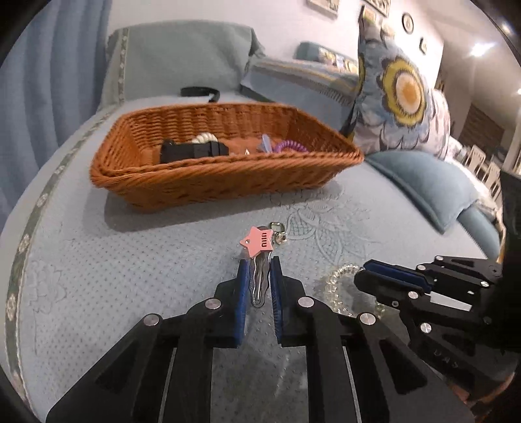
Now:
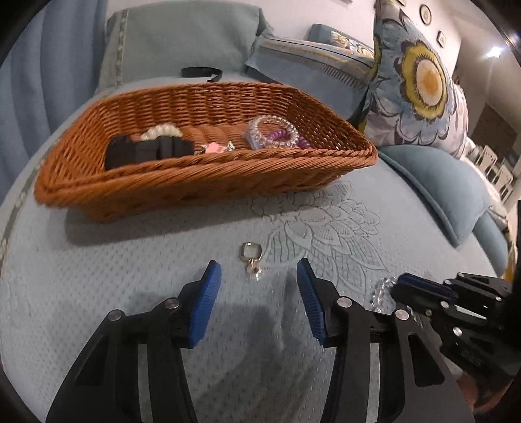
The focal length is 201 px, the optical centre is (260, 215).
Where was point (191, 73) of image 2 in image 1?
[190, 92]
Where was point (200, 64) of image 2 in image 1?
[197, 84]
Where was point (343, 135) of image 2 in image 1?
[336, 144]
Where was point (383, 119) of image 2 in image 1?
[368, 130]
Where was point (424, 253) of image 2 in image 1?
[411, 234]
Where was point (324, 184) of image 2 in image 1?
[323, 183]
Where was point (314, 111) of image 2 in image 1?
[311, 126]
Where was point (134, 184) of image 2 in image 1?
[198, 171]
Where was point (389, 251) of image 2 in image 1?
[380, 230]
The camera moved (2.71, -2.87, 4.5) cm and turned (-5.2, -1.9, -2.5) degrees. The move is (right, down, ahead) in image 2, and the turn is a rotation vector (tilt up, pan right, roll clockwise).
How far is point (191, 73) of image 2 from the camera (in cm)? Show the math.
Same point in image 1: (190, 92)
Lens distortion: too large to triangulate
Depth ≈ 65.6 cm
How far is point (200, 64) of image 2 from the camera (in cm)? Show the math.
Same point in image 1: (197, 84)
Lens distortion: too large to triangulate
Depth ≈ 71.6 cm
